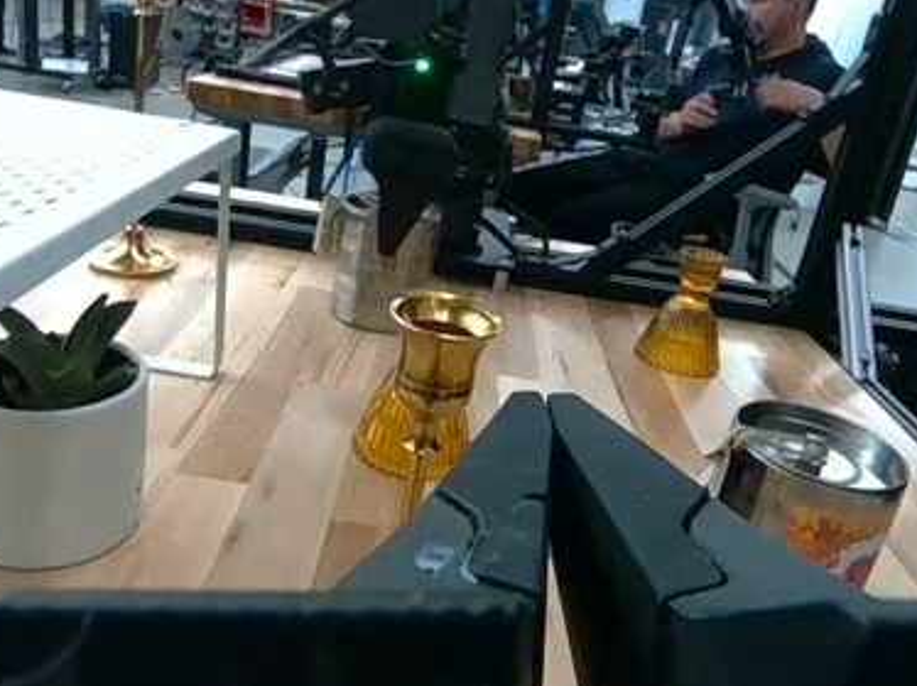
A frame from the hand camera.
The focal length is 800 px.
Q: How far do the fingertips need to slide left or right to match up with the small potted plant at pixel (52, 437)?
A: Left by 0.180 m.
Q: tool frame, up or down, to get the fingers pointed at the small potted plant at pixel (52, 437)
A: Down.
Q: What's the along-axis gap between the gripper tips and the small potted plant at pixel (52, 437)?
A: Around 0.179 m.
